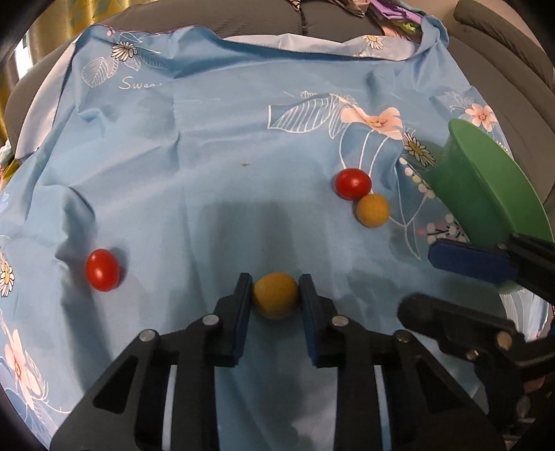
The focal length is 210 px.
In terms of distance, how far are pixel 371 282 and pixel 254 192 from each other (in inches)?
4.27

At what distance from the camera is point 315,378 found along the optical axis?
3.85 inches

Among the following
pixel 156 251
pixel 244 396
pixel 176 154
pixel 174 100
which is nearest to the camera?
pixel 244 396

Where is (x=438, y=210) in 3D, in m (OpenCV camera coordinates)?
(0.126, -0.013, 0.132)

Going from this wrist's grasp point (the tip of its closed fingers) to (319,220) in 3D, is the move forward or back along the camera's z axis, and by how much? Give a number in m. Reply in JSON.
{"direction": "forward", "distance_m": 0.022}

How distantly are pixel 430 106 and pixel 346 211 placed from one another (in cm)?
49.9

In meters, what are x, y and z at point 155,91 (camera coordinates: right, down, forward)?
(-0.185, -0.205, 0.234)

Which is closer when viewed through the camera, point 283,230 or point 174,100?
point 283,230

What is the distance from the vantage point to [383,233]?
0.151 m

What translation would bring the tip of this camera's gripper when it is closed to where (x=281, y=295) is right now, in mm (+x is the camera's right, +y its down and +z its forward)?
(2, 0, -27)

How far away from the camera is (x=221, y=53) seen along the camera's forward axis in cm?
29.7

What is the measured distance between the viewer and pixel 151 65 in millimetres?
251

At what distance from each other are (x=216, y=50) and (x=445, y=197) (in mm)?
431

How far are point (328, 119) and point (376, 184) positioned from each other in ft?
0.273

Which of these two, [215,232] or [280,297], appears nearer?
[280,297]

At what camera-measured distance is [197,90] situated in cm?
24.6

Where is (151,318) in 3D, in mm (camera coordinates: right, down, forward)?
(-78, 57, 106)

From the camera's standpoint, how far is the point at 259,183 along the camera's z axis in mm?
167

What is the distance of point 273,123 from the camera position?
0.586ft

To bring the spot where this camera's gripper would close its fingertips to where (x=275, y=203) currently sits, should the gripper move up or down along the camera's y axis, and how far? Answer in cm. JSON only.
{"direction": "up", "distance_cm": 5.2}

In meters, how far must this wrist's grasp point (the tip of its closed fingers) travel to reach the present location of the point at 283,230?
0.037

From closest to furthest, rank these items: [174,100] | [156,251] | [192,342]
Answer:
[192,342] < [156,251] < [174,100]

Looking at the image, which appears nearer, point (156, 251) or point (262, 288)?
point (262, 288)

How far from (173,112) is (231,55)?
242mm

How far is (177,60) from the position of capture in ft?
0.850

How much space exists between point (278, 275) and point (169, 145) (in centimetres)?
12.9

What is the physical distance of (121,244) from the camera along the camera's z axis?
12.7cm
